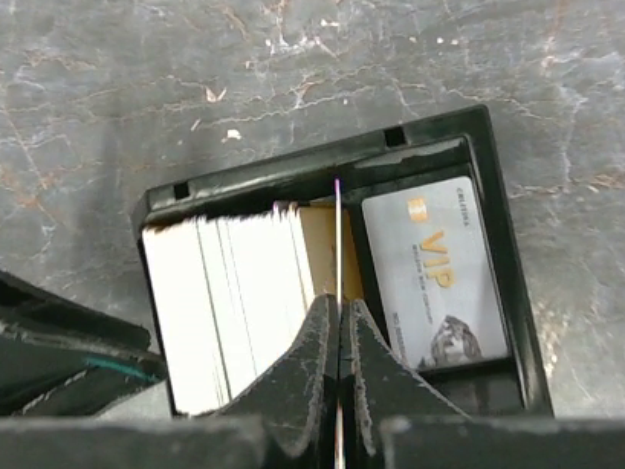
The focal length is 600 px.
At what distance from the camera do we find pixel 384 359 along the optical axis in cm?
10.2

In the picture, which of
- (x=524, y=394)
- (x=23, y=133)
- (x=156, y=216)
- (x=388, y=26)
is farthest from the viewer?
(x=23, y=133)

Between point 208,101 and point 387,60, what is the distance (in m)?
0.100

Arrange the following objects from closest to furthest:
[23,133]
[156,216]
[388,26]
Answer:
[156,216] → [388,26] → [23,133]

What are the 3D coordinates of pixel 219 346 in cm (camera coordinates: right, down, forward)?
(-4.1, 4.9, 26.7)

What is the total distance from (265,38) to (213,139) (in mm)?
60

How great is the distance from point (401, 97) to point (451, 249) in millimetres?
81

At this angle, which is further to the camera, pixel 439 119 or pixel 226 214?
pixel 226 214

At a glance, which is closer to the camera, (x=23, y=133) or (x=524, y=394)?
(x=524, y=394)

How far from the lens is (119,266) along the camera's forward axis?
34.7 centimetres

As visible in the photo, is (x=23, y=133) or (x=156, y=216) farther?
(x=23, y=133)

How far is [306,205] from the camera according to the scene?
263mm

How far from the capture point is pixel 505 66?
0.283 m

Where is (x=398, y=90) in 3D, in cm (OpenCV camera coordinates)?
(4.3, -7.2, 29.9)

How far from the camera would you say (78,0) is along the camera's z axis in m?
0.353

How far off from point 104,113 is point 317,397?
0.302 meters

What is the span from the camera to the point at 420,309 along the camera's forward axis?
11.27 inches

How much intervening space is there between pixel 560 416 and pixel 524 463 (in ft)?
0.912

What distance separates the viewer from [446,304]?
28.3 centimetres

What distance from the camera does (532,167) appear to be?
280 mm

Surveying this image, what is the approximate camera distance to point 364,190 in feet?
0.968

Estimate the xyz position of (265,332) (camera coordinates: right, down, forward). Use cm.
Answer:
(-2.0, 4.2, 26.1)

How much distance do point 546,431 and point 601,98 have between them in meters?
0.277
